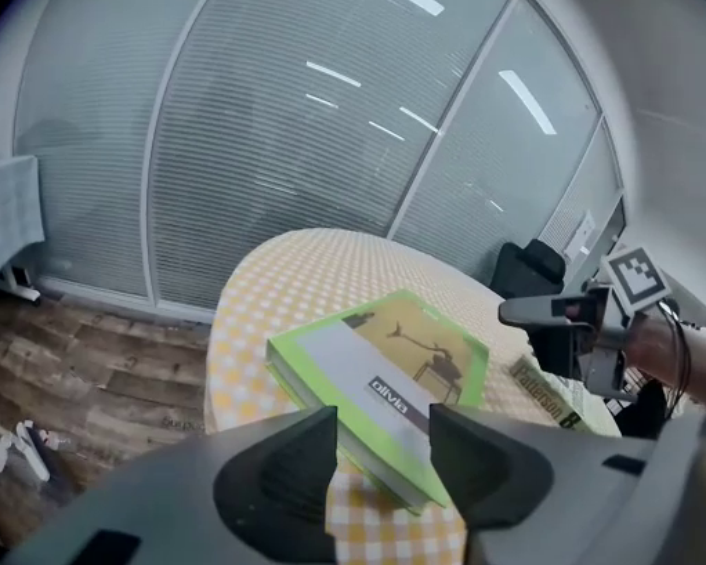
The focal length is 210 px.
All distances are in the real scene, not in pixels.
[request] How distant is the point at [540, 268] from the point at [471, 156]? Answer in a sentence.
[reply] From the point at [471, 156] to the point at [540, 268] it is 77.5 centimetres.
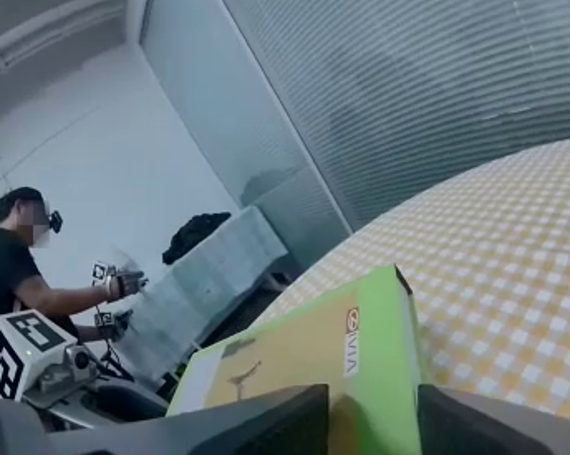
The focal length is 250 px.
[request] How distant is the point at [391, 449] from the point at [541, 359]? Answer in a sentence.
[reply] From the point at [541, 359] to the point at [391, 449] it is 10.8 centimetres.
